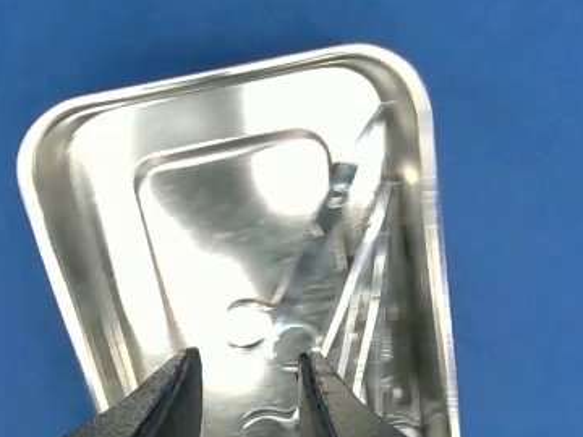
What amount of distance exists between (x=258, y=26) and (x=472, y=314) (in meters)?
0.173

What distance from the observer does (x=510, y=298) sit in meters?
0.323

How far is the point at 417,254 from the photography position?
0.299 m

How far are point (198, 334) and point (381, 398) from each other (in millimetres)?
102

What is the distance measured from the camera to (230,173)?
0.296 m

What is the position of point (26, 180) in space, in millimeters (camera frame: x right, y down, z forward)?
(-102, -14, 246)

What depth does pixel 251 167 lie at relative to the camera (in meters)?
0.296

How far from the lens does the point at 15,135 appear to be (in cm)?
28.4

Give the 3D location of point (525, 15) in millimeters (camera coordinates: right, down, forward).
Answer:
(102, -88, 291)

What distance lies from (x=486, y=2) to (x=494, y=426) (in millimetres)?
214

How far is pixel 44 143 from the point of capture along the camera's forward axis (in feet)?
0.814

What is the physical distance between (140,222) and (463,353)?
17.7cm

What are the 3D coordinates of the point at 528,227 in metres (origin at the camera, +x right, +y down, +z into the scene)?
(0.115, 0.005, 0.314)

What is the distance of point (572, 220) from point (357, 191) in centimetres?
10.8

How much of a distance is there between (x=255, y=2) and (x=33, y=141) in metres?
0.110

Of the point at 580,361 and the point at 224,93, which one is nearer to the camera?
the point at 224,93

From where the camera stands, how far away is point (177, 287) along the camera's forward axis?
1.006 ft

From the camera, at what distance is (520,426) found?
0.341 m

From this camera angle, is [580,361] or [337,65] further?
[580,361]

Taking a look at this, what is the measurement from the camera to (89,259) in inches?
11.77
